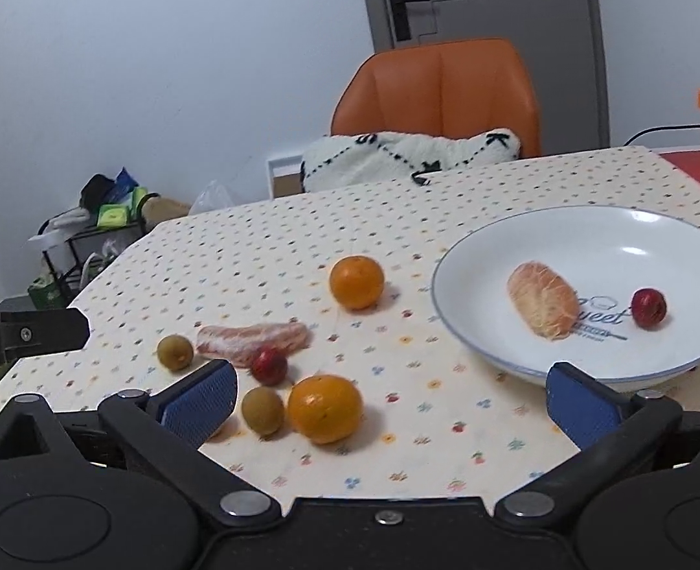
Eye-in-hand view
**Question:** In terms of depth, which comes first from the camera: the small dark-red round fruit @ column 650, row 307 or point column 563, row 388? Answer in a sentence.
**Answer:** Between the small dark-red round fruit @ column 650, row 307 and point column 563, row 388, the one that comes first in depth is point column 563, row 388.

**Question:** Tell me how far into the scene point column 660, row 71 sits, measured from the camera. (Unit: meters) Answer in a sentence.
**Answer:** The distance between the lens and point column 660, row 71 is 1.15 m.

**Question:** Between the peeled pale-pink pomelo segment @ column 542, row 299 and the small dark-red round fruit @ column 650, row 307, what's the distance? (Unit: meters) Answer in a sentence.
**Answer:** The estimated distance from the small dark-red round fruit @ column 650, row 307 to the peeled pale-pink pomelo segment @ column 542, row 299 is 0.07 m.

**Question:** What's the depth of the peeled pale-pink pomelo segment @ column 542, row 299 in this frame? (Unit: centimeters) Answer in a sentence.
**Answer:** In this image, the depth of the peeled pale-pink pomelo segment @ column 542, row 299 is roughly 29 cm.

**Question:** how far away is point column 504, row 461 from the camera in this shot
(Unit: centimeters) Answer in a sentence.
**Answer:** From the viewpoint of this photo, point column 504, row 461 is 21 cm away.

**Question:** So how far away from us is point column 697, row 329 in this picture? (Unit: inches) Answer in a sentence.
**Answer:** The z-distance from the camera to point column 697, row 329 is 9 in.

